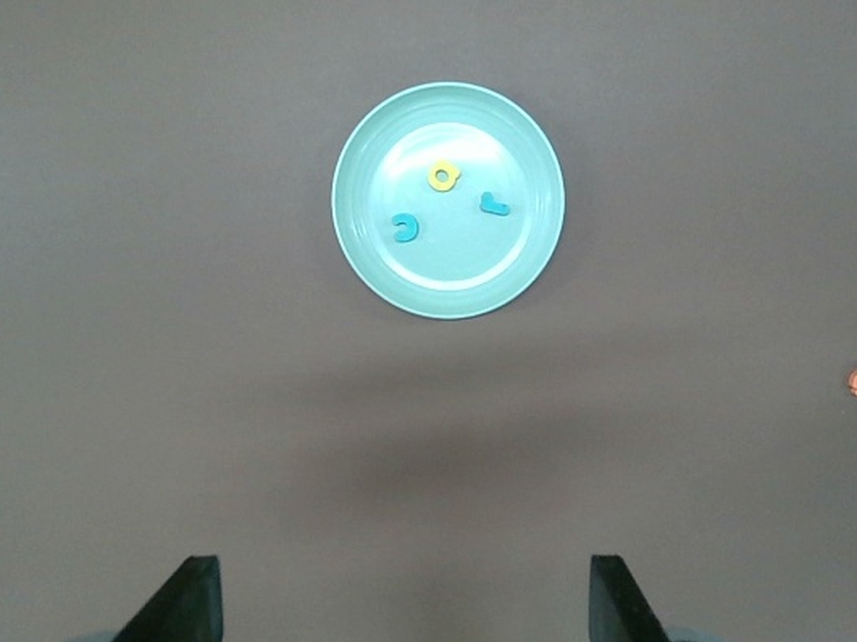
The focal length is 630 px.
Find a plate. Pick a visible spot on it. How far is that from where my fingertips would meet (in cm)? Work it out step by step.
Where the fingertips would meet: pixel (407, 569), depth ≈ 16.4 cm
Plate: pixel (447, 192), depth ≈ 54.7 cm
Ahead = object depth - fingertip depth = 54.7 - 16.4 = 38.3 cm
Right of the fingertips ≈ 1.1 cm
Down from the fingertips ≈ -18.5 cm
Total distance = √(ahead² + right² + down²) = √(38.3² + 1.1² + (-18.5)²) = 42.5 cm
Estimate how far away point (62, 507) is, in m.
0.608
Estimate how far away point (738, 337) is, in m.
0.577
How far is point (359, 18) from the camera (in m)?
0.526
